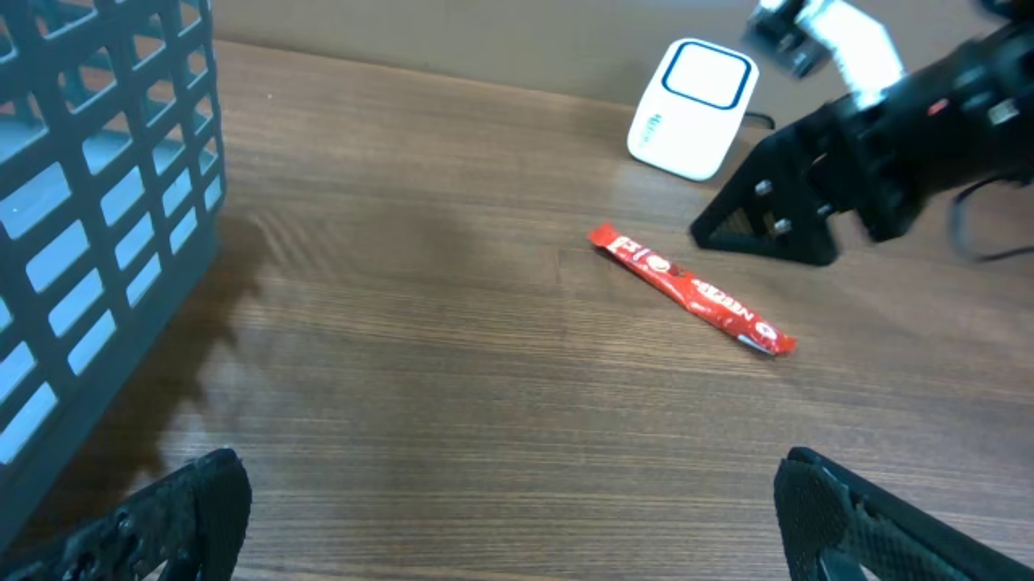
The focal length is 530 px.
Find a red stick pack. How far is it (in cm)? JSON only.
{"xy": [705, 300], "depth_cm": 35.6}
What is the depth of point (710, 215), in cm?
29.4
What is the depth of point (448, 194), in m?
0.410
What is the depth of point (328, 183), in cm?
39.4
